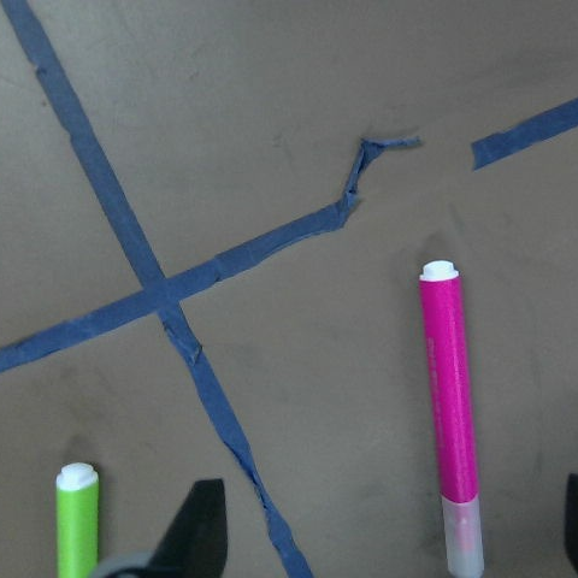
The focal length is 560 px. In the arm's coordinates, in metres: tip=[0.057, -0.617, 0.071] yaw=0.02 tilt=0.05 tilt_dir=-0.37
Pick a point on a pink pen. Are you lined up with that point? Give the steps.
Pink pen: pixel (438, 282)
Where the gripper would land: (373, 411)
Offset right in the image ≈ 0.024 m
Offset up in the image ≈ 0.055 m
Image right, in the arm's axes = (cos(yaw), sin(yaw)) = (cos(0.02), sin(0.02)) = (1.000, 0.020)
Image up, in the arm's axes = (-sin(yaw), cos(yaw)) = (-0.020, 1.000)
Move = offset right × image right + offset up × image up = 0.024 × (1.000, 0.020) + 0.055 × (-0.020, 1.000) = (0.023, 0.055) m
New position = tip + move = (0.057, -0.617) + (0.023, 0.055) = (0.080, -0.562) m
Length of the move = √(0.023² + 0.055²) = 0.060 m
Lined up (within 0.02 m)? 0.060 ≥ 0.02, so no
